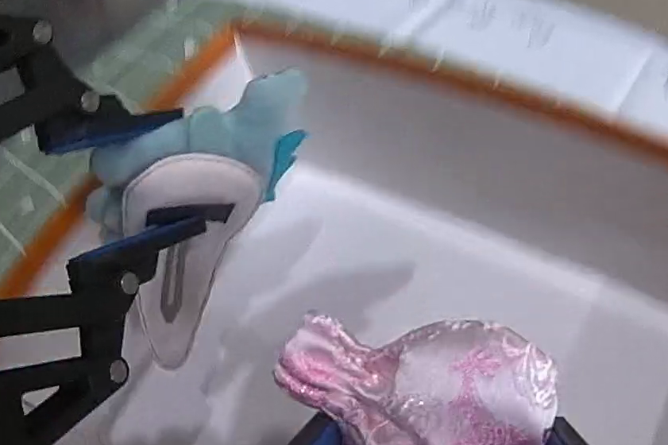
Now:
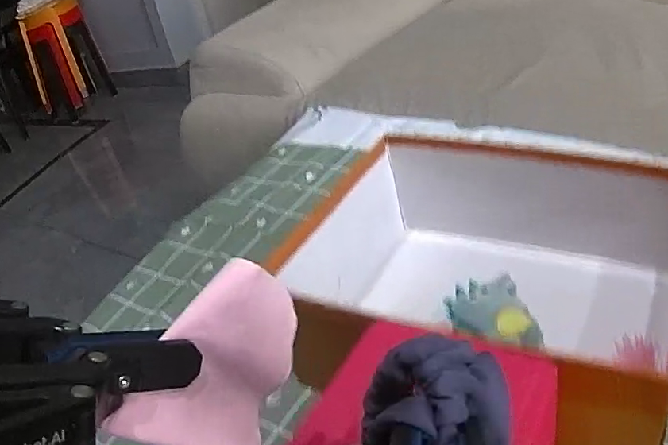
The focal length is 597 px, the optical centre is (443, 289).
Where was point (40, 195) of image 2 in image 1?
out of view
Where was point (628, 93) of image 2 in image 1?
out of view
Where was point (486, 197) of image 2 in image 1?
[404, 144]
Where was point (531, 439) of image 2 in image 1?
out of view
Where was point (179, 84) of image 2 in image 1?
out of view
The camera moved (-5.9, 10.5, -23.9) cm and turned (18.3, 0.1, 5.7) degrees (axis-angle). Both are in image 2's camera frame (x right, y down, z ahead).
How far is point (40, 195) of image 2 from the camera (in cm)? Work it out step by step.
In image 1: out of view, so can't triangulate
Depth ≈ 178.0 cm
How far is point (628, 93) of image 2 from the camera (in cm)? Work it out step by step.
In image 1: out of view, so can't triangulate
Depth ≈ 76.9 cm
